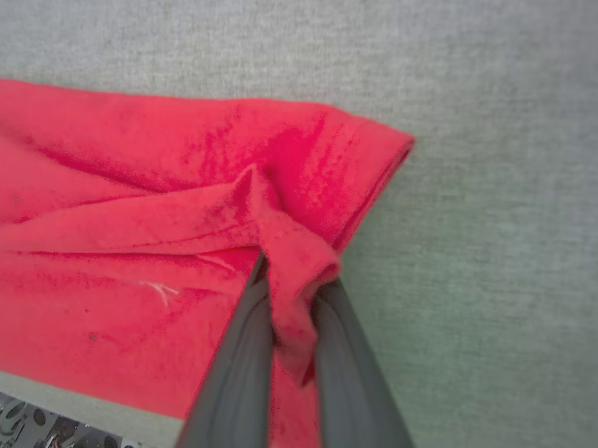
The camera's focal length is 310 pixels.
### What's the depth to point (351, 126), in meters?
Approximately 0.094 meters.

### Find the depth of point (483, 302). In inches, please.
Approximately 3.9 inches.

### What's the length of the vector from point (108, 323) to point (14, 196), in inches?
Approximately 2.8 inches.

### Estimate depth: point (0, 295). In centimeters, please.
Approximately 14.1 centimeters.

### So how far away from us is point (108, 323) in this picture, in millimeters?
Approximately 128 millimeters.

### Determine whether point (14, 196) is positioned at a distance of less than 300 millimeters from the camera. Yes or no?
Yes.

